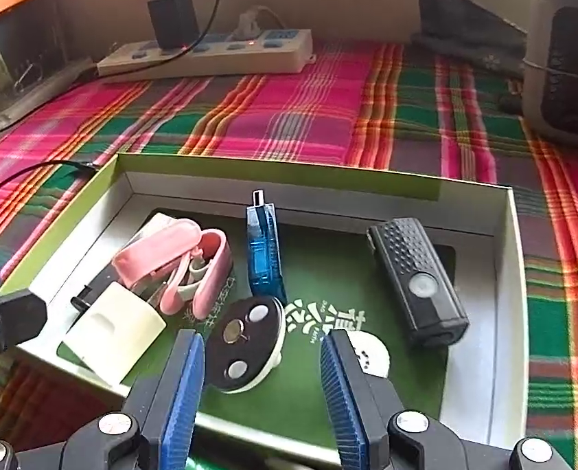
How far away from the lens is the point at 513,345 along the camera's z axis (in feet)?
0.486

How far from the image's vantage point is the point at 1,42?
0.441 meters

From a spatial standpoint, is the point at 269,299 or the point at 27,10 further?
the point at 27,10

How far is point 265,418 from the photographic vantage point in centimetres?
16.2

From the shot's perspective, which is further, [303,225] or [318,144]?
[318,144]

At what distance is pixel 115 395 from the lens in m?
0.140

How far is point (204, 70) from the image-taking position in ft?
1.403

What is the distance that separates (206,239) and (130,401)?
0.452ft

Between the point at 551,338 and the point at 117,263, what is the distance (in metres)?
0.219

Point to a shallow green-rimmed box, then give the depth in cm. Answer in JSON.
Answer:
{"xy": [512, 257], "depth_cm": 17.4}

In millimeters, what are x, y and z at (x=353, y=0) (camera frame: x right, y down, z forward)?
(79, -273, 436)

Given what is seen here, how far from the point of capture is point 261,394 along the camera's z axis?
171 millimetres

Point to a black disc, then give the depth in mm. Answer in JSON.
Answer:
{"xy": [244, 343], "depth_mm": 167}

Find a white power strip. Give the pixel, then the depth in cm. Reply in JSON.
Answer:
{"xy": [206, 54], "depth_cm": 41.5}

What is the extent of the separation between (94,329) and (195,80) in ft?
1.076

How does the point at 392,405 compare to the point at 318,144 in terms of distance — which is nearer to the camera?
the point at 392,405

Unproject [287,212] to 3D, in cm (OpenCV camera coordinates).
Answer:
(-0.1, -1.3, 24.7)

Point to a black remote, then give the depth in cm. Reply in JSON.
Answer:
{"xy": [419, 281], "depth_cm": 17.6}

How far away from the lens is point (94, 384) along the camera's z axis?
0.141 metres

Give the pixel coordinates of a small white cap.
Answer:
(371, 353)

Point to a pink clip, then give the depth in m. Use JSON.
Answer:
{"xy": [185, 269], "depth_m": 0.205}

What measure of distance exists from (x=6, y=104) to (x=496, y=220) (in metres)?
0.602

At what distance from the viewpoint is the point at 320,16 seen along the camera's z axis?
1.518 feet
